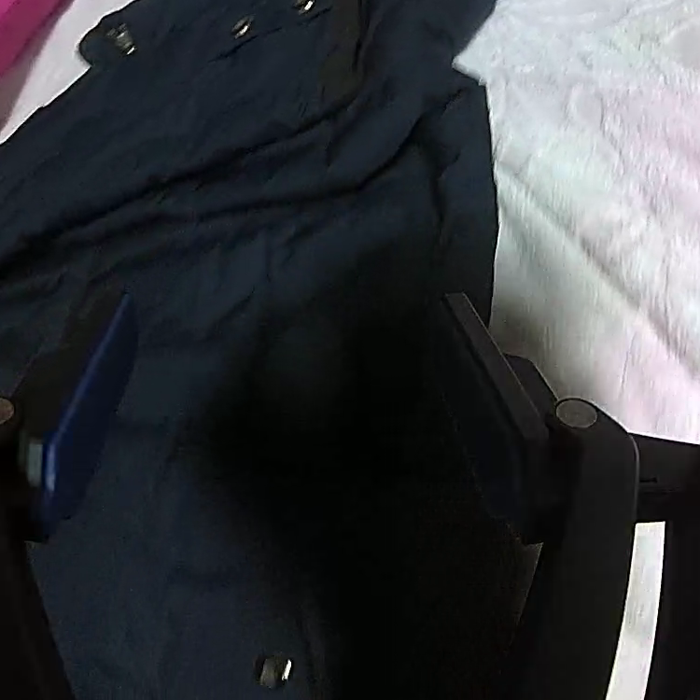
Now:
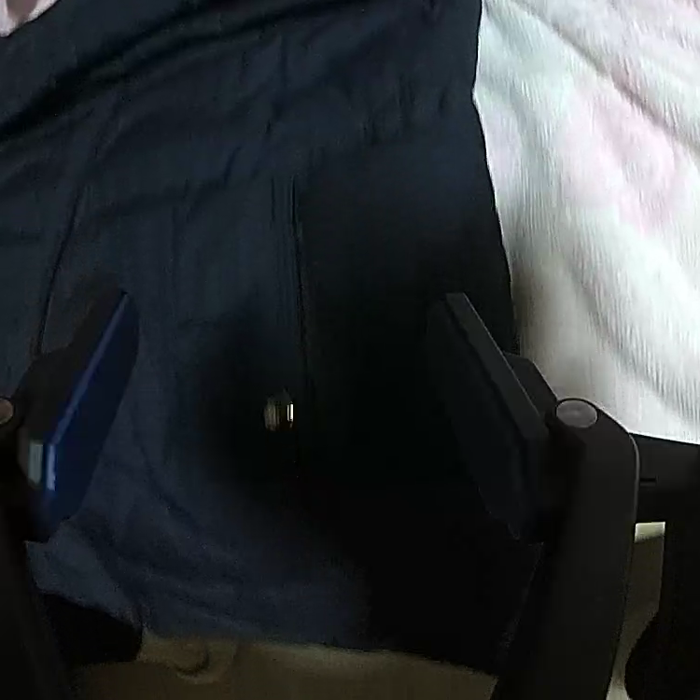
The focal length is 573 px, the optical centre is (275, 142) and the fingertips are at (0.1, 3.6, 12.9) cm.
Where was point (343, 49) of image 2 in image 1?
[337, 262]
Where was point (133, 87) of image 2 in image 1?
[105, 261]
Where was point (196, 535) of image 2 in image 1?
out of view
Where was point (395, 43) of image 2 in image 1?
[396, 266]
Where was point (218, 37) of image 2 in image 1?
[194, 220]
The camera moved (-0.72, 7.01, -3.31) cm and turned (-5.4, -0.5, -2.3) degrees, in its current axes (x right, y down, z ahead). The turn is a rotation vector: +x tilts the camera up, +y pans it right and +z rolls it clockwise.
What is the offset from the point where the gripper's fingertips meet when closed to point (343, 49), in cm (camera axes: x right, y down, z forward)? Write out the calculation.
Same point in image 1: (337, 262)
Lens distortion: small
Without the rotation = (337, 262) rotated by (5.4, 0.5, 2.3) degrees = (337, 209)
Parallax in y = 209 - 49 = 160 px
Pixels from centre = 209 - 142 = 67 px
Depth = (focal length × move down - pixels from centre × move ahead) / parallax = (573 × 7.01 - 67 × (-3.31)) / 160 = (4016.73 - (-221.77)) / 160 = 4238.5 / 160 = 26.5 cm
Right of the camera = (x - centre x) × depth / focal length = (343 - 275) × 26.5 / 573 = 3.1 cm
Down from the camera = (y - centre y) × depth / focal length = (49 - 142) × 26.5 / 573 = -4.3 cm
Offset = (right, down, depth) - fingertips = (3.1, -4.3, 26.5) - (0.1, 3.6, 12.9) = (3.0, -7.9, 13.6) cm
Between the fingers? no
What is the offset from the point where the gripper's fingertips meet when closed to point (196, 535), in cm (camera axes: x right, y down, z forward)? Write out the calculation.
Same point in image 1: out of view, so can't triangulate
Depth ≈ 18.0 cm
Right of the camera ≈ -3.0 cm
Down from the camera ≈ 15.0 cm
Offset = (right, down, depth) - fingertips = (-3.0, 15.0, 18.0) - (0.1, 3.6, 12.9) = (-3.1, 11.4, 5.1) cm
Between the fingers? no
